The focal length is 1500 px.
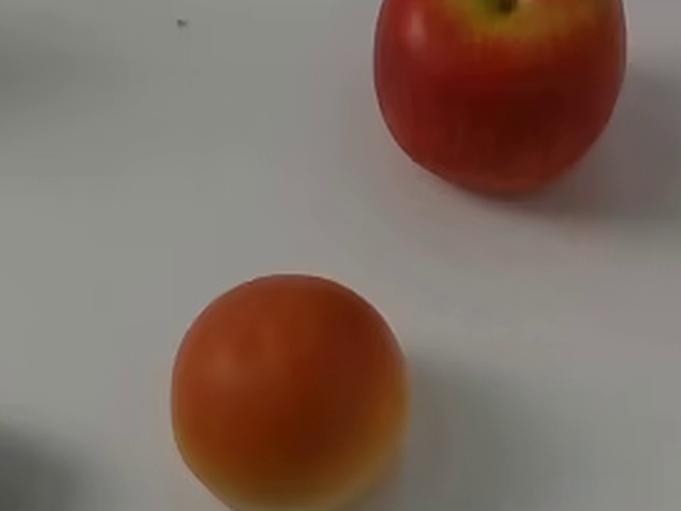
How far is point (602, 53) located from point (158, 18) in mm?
174

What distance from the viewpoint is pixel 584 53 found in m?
0.451

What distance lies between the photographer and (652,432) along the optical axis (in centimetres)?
43.5

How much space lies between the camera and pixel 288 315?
1.295 feet

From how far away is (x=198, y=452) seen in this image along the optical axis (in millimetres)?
401

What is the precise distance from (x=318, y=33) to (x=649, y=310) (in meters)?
0.160

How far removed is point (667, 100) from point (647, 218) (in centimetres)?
5.5

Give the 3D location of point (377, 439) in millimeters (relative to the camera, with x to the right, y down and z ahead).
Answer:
(10, 48, 399)

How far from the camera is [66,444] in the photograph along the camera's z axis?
0.432 metres

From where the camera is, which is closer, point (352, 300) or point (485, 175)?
point (352, 300)

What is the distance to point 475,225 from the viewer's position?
0.484m

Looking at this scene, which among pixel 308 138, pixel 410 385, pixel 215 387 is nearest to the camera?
pixel 215 387

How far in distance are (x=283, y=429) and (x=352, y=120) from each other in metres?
0.158

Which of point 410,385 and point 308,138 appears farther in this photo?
point 308,138

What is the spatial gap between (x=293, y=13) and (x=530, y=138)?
129mm

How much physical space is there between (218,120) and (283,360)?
0.492 feet

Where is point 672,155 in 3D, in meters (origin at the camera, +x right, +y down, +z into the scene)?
(0.109, -0.033, 0.502)

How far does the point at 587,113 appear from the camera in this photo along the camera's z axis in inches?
18.11

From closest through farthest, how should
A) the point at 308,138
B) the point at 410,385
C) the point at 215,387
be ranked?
the point at 215,387 → the point at 410,385 → the point at 308,138

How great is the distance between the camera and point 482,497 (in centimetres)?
42.2

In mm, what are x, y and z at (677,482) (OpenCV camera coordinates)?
(92, 62, 425)

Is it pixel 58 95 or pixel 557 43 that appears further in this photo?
pixel 58 95

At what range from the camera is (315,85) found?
52.4 cm
